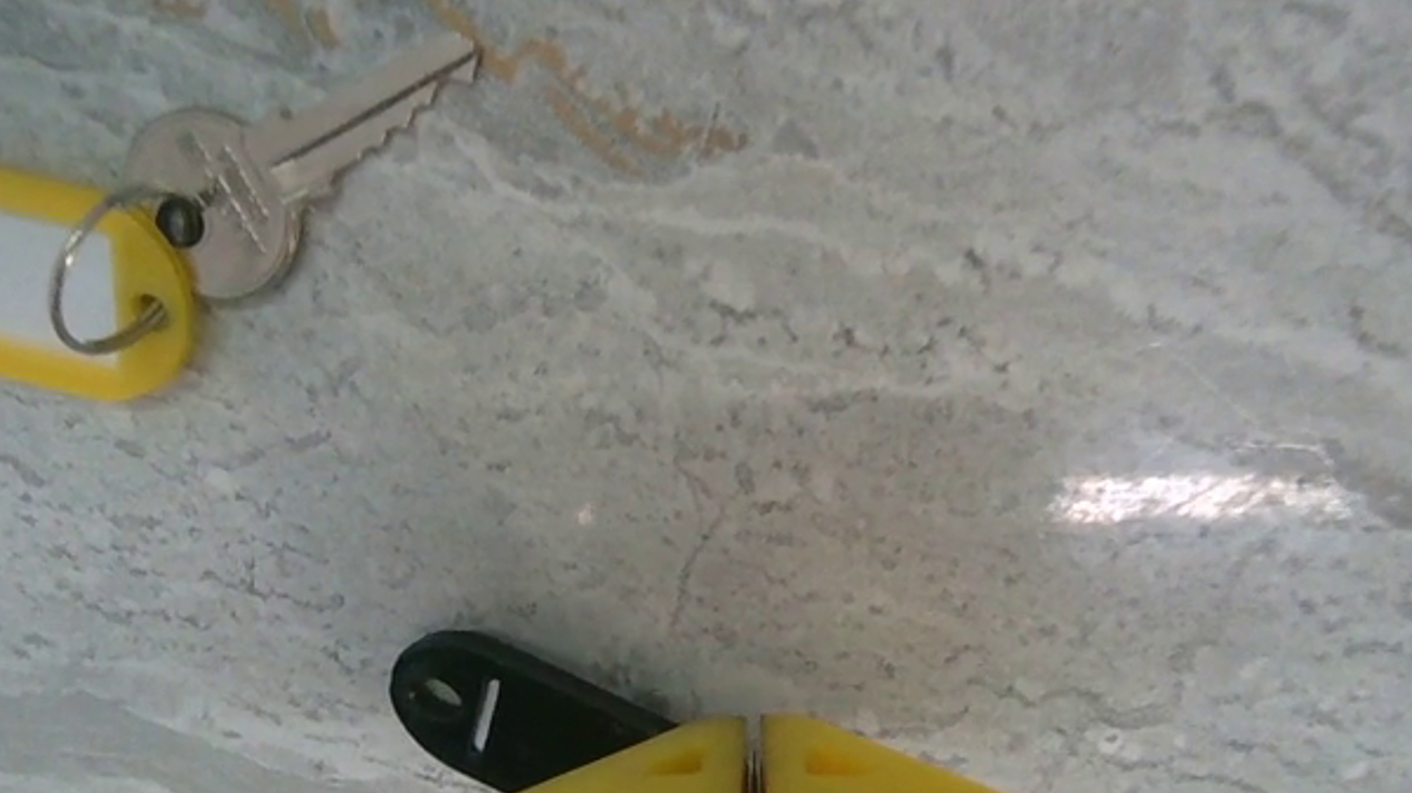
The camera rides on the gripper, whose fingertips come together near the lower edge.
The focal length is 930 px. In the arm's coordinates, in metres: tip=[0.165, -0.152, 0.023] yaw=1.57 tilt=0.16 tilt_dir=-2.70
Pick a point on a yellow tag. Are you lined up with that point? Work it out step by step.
Yellow tag: pixel (81, 278)
Where the gripper would land: (756, 694)
Gap right in the picture ≈ -0.067 m
Gap up in the picture ≈ 0.048 m
Picture right, in the arm's axes = (cos(yaw), sin(yaw)) = (cos(1.57), sin(1.57)) = (0.001, 1.000)
Picture up, in the arm's axes = (-sin(yaw), cos(yaw)) = (-1.000, 0.001)
Move = gap right * picture right + gap up * picture up = -0.067 * (0.001, 1.000) + 0.048 * (-1.000, 0.001) = (-0.048, -0.067) m
Target = tip + move = (0.165, -0.152) + (-0.048, -0.067) = (0.117, -0.219) m
Length of the move = sqrt((-0.048)^2 + (-0.067)^2) = 0.082 m
Lined up (within 0.02 m)? 0.082 >= 0.02, so no
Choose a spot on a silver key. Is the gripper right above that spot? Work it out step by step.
Silver key: pixel (281, 172)
Where the gripper would land: (756, 694)
Gap right in the picture ≈ -0.046 m
Gap up in the picture ≈ 0.058 m
Picture right, in the arm's axes = (cos(yaw), sin(yaw)) = (cos(1.57), sin(1.57)) = (0.001, 1.000)
Picture up, in the arm's axes = (-sin(yaw), cos(yaw)) = (-1.000, 0.001)
Move = gap right * picture right + gap up * picture up = -0.046 * (0.001, 1.000) + 0.058 * (-1.000, 0.001) = (-0.058, -0.046) m
Target = tip + move = (0.165, -0.152) + (-0.058, -0.046) = (0.107, -0.198) m
Length of the move = sqrt((-0.058)^2 + (-0.046)^2) = 0.074 m
Lined up (within 0.02 m)? 0.074 >= 0.02, so no
